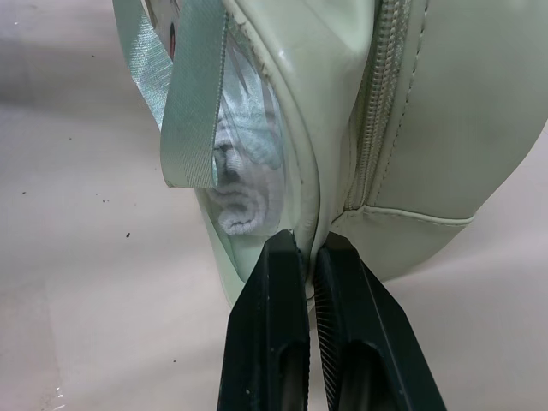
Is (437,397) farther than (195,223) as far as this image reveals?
No

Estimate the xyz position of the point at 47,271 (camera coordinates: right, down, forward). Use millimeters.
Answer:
(-113, 33, 172)

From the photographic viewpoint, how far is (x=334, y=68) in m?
0.07

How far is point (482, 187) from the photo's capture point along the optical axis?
0.365 ft

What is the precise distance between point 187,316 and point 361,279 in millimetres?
117

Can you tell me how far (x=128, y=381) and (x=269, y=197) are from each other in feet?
0.35

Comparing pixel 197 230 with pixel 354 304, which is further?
pixel 197 230

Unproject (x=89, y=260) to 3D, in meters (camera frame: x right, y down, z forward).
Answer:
(-0.094, 0.029, 0.176)

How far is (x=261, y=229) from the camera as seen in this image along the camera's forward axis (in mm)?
125

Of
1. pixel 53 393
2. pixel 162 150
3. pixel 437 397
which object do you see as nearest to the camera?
pixel 437 397

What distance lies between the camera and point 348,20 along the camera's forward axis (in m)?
0.07

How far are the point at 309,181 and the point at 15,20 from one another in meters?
0.35

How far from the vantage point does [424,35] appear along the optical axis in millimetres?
76

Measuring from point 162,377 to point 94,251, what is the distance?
75 mm

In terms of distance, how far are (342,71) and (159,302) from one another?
0.14m

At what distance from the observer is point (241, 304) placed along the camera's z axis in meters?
0.07

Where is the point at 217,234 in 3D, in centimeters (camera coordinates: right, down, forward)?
(-2.7, 1.5, 17.9)

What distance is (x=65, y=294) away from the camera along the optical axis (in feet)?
0.54

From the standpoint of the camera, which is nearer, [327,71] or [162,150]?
[327,71]

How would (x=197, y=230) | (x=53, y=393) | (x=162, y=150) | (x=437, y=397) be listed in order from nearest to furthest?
(x=437, y=397)
(x=162, y=150)
(x=53, y=393)
(x=197, y=230)

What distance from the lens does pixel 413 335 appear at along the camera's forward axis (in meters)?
0.06

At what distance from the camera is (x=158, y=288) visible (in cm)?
17.0

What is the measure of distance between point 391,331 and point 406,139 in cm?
5.5
